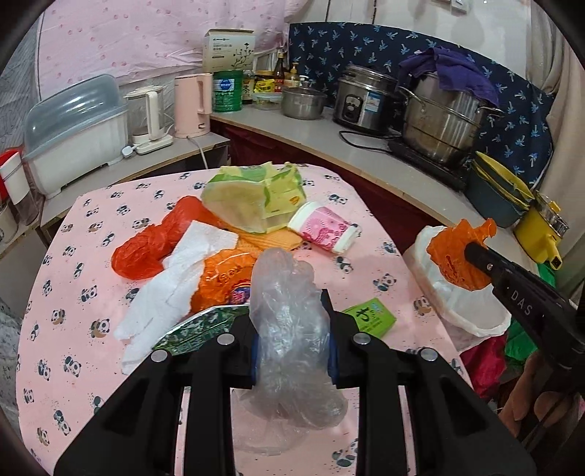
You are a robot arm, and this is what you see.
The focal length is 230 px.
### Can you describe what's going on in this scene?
A robot with black arms is working at a table covered in a patterned cloth and scattered with crumpled plastic bags and packaging. One arm is holding a wrapper above a white-lined bin on the right. Counters behind the table hold large metal pots, containers and bottles.

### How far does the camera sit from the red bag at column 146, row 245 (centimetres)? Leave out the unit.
24.3

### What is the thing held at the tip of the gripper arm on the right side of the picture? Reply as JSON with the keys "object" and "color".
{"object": "crumpled plastic bag or wrapper", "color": "orange-brown"}

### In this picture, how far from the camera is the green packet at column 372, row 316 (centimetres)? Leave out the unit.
23.0

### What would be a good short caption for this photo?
Robot arms clearing plastic bags off a table

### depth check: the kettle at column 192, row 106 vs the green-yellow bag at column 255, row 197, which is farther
kettle

